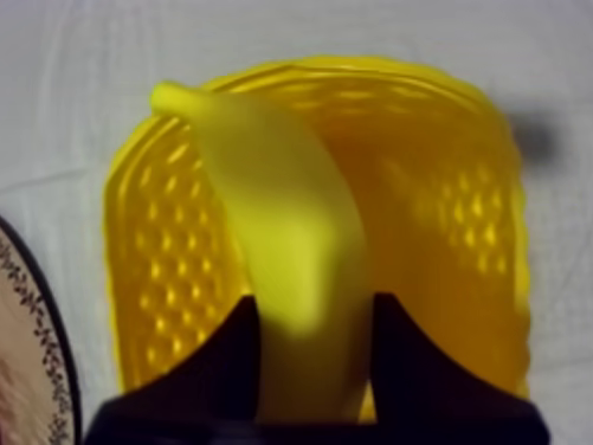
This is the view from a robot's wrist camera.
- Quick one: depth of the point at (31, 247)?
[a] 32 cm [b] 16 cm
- [a] 32 cm
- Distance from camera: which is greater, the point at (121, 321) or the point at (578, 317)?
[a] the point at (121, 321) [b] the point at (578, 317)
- [b] the point at (578, 317)
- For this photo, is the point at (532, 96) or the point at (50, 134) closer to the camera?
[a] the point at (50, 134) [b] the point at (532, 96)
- [b] the point at (532, 96)
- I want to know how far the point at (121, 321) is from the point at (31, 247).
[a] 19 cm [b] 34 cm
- [a] 19 cm
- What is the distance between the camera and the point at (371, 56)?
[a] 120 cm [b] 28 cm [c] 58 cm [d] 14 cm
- [b] 28 cm
